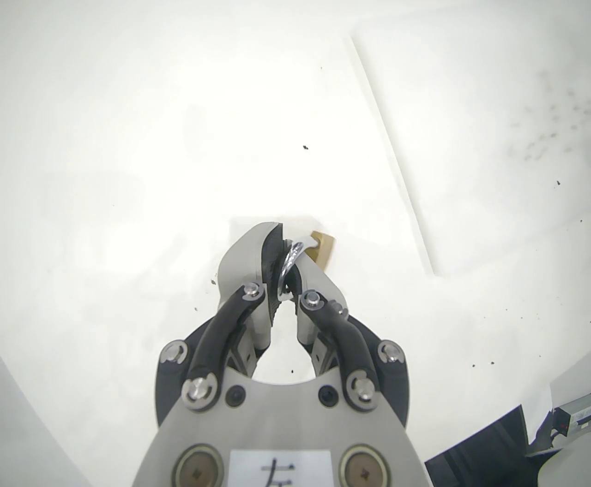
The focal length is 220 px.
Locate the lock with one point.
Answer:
(324, 249)

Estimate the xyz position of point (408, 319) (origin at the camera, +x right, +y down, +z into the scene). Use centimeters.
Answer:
(10.2, 6.4, 18.3)

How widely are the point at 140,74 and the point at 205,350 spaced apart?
0.655ft

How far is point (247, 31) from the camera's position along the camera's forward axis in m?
0.155

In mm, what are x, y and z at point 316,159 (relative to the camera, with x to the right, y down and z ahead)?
(22, -63, 166)

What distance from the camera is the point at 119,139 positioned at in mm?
158

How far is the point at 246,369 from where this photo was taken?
85 millimetres

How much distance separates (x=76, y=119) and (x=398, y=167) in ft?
0.819

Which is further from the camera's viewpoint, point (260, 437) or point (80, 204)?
point (80, 204)

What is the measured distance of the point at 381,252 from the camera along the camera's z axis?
17.5cm

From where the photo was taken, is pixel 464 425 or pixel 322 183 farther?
pixel 464 425

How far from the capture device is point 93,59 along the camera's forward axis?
151 millimetres

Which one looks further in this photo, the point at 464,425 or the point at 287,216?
the point at 464,425

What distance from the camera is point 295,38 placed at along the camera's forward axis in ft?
0.513

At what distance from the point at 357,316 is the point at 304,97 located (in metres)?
0.176

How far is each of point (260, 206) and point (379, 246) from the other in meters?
0.099

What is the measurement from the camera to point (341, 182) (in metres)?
0.168

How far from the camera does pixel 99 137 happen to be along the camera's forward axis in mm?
157
